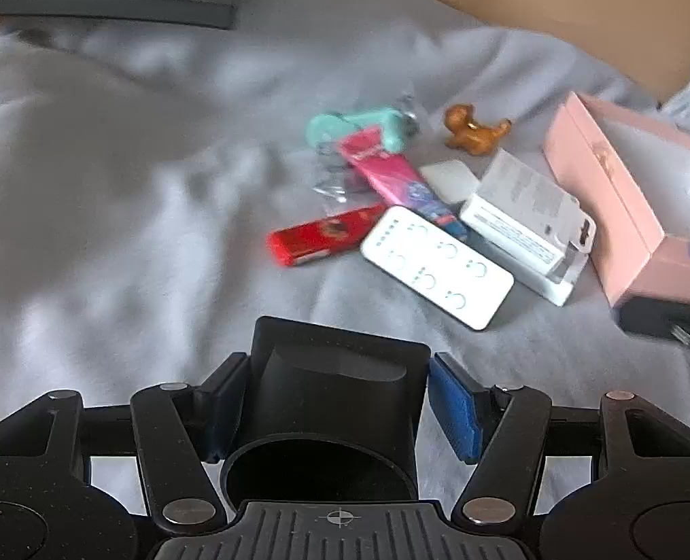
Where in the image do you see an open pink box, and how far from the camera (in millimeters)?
[669,207], 424 millimeters

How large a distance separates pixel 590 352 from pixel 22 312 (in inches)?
12.27

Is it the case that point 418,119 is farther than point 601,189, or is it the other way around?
point 418,119

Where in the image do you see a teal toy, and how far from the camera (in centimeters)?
(359,126), 34.0 centimeters

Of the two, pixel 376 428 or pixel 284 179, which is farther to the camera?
pixel 284 179

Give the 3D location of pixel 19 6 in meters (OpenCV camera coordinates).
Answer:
(-0.243, -0.198, 0.280)

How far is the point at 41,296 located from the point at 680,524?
0.260 m

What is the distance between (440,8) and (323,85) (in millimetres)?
141

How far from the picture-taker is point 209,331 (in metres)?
0.234

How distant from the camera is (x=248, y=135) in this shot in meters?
0.359

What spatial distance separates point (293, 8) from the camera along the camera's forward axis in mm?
359

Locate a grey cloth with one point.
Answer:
(64,200)

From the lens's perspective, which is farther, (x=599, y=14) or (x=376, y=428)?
(x=599, y=14)

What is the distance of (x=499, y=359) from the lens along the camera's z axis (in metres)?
0.262

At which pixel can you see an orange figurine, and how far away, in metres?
(475,127), 0.398 metres

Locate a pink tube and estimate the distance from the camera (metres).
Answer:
(390,177), 0.316 metres

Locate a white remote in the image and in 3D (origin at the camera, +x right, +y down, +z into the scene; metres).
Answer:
[438, 266], at (0.052, -0.007, 0.282)

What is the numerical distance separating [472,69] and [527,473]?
40.6cm

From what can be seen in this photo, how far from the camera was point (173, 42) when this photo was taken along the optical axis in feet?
1.146

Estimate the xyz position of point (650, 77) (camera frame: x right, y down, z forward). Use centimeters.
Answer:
(34.8, -22.3, 46.8)

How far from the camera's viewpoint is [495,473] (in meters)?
0.073

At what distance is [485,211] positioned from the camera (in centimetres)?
29.6

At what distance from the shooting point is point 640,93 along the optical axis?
1.532 ft
